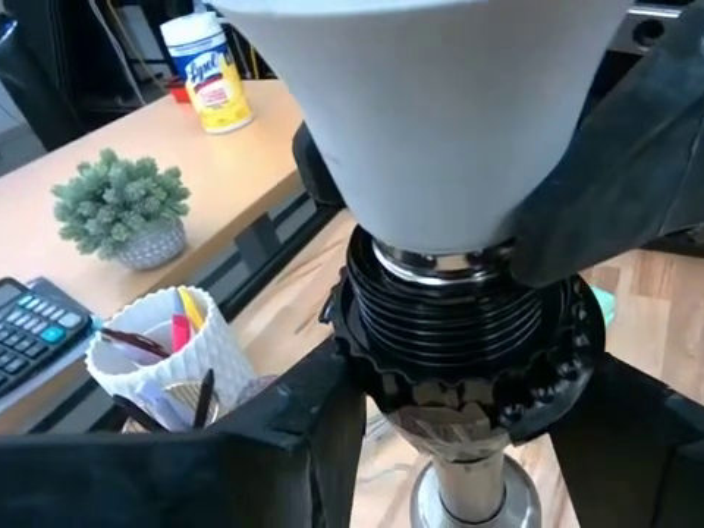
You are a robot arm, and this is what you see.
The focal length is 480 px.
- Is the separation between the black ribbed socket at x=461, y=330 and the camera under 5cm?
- no
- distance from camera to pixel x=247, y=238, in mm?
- 766mm
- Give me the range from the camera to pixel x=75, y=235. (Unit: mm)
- 588mm
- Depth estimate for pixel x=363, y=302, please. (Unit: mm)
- 84mm
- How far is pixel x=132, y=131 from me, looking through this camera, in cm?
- 116.6cm
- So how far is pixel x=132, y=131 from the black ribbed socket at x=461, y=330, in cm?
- 125.5cm
